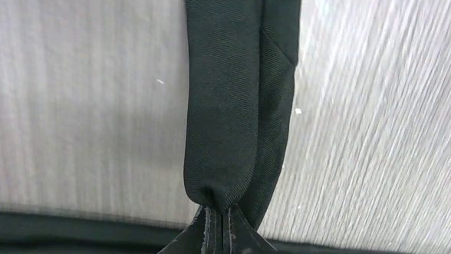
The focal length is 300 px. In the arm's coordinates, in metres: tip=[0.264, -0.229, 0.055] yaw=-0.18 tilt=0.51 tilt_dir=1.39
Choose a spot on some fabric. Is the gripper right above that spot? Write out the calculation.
Fabric: at (243, 26)
Going straight down, the gripper lands at: (221, 186)
Gap right in the picture ≈ 0.010 m
Gap up in the picture ≈ 0.083 m
Picture right, in the arm's axes = (cos(yaw), sin(yaw)) = (cos(-0.18), sin(-0.18)) = (0.984, -0.179)
Picture up, in the arm's axes = (-sin(yaw), cos(yaw)) = (0.179, 0.984)
Move = gap right · picture right + gap up · picture up = 0.010 · (0.984, -0.179) + 0.083 · (0.179, 0.984) = (0.025, 0.080) m
Target = tip + move = (0.264, -0.229) + (0.025, 0.080) = (0.289, -0.149) m
Distance to move = √(0.025² + 0.080²) = 0.084 m
Lined up (within 0.02 m)? 0.084 ≥ 0.02, so no
